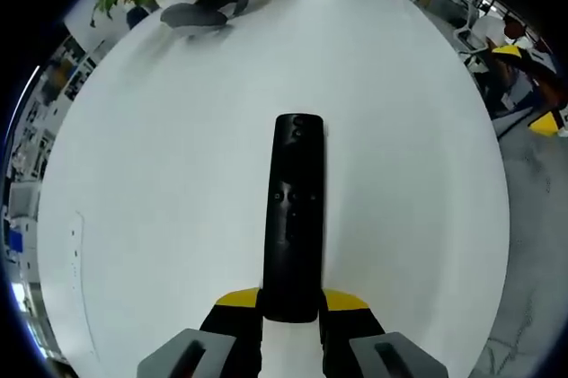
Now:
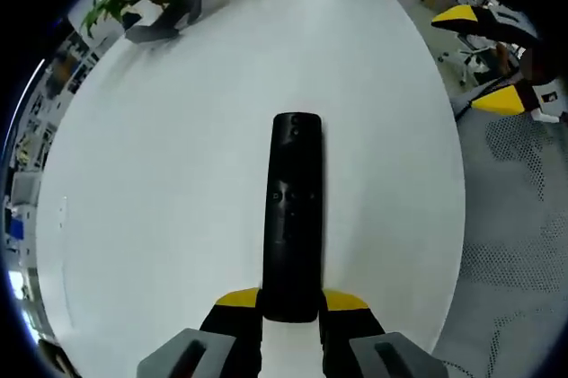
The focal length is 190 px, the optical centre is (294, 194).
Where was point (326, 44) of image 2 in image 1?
[409, 65]
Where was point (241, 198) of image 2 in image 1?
[398, 219]
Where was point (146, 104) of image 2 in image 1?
[218, 99]
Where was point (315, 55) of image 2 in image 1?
[408, 76]
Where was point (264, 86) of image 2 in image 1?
[383, 103]
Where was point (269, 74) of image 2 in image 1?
[381, 90]
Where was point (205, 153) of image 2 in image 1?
[349, 171]
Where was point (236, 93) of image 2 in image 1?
[358, 105]
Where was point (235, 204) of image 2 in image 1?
[394, 224]
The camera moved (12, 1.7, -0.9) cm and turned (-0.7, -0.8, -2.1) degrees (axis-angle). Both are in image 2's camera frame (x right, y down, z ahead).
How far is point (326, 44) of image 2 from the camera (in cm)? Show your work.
Match in image 1: (409, 65)
Lens distortion: too large to triangulate
Depth ≈ 17.5 cm
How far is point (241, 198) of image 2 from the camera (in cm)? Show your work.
Match in image 1: (398, 219)
Lens distortion: too large to triangulate
Depth ≈ 13.8 cm
